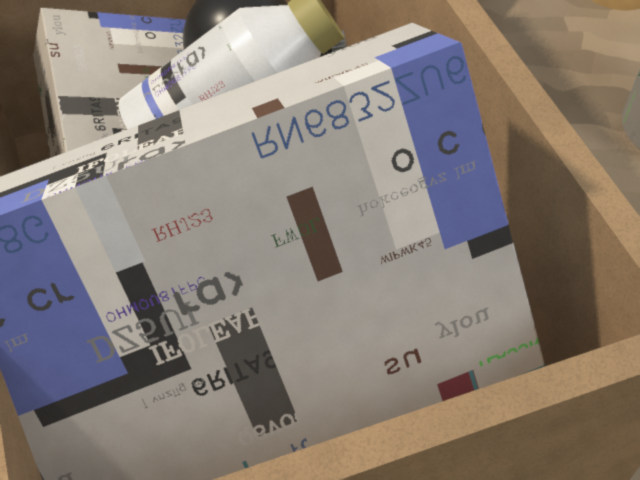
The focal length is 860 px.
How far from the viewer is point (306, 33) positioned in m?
0.41

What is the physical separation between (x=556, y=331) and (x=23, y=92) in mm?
375

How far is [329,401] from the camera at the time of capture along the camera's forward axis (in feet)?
1.12

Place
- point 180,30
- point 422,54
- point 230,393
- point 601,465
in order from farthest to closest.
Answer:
point 180,30 > point 601,465 > point 230,393 > point 422,54

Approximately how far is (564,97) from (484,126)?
9.12 inches

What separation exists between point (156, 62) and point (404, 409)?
0.27m

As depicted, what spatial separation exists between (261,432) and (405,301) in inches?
3.04

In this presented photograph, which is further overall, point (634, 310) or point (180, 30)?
point (180, 30)

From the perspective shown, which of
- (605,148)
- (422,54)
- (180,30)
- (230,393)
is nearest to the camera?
(422,54)

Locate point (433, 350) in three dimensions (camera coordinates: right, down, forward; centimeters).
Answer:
(4.5, 4.4, 34.1)

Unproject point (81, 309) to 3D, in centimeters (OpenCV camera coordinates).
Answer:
(-8.5, 2.5, 30.7)

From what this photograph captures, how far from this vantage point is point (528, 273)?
414mm

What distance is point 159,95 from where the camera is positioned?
41.5 centimetres

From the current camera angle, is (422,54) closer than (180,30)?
Yes

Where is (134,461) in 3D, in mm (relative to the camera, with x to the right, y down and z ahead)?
(-72, 86, 333)

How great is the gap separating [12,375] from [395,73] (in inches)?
6.89

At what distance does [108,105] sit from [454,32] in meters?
0.19

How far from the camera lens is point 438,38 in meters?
0.31

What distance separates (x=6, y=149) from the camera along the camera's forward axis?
52.4 cm

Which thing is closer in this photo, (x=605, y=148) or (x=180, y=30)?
(x=180, y=30)

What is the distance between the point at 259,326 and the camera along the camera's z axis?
323 millimetres

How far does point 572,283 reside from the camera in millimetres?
374

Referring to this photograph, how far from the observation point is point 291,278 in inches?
12.53
